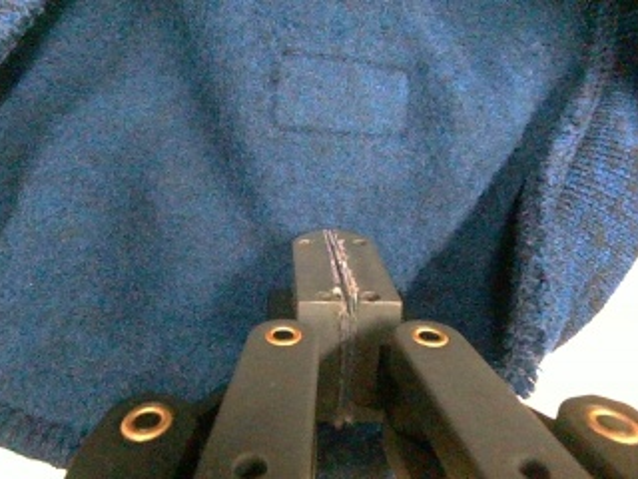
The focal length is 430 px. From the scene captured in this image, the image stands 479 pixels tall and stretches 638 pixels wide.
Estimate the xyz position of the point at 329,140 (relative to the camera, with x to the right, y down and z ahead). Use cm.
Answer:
(0.3, -2.8, 12.3)

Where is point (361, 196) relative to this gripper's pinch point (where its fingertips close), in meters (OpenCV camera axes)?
(0.010, -0.020, 0.014)

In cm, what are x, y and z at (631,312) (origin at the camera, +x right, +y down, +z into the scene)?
(10.7, 2.5, 15.5)

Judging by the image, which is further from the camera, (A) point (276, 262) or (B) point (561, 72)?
(B) point (561, 72)

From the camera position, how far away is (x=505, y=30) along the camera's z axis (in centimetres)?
14.4

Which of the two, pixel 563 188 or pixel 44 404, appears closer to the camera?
pixel 44 404

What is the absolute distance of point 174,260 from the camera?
11.5 cm

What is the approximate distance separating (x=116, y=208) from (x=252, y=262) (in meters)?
0.038

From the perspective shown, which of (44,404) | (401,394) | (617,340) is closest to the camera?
(401,394)

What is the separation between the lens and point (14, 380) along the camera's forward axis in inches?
3.83

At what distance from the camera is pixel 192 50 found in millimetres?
111

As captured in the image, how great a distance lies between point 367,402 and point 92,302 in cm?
7.3

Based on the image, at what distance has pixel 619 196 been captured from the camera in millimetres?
132

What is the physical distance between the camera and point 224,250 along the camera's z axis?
11.8 centimetres

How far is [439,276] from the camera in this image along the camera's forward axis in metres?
0.136

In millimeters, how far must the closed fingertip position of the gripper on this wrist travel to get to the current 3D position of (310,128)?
39

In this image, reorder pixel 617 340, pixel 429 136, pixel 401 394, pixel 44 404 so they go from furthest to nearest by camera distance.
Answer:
1. pixel 617 340
2. pixel 429 136
3. pixel 44 404
4. pixel 401 394

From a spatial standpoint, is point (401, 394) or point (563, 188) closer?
point (401, 394)

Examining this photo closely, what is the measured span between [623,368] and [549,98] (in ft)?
0.310

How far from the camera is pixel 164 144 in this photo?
113 mm

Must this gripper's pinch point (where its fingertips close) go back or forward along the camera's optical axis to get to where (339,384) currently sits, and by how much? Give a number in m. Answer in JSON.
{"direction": "back", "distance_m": 0.031}

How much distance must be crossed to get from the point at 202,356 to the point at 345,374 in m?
0.051

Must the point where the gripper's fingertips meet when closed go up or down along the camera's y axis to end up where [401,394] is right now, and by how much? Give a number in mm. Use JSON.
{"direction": "down", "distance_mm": 18}

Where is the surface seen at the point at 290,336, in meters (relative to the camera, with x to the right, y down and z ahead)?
(-0.005, 0.017, 0.075)

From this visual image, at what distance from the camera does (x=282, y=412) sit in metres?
0.056

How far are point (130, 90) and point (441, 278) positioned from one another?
10.4 cm

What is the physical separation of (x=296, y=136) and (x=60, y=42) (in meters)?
0.063
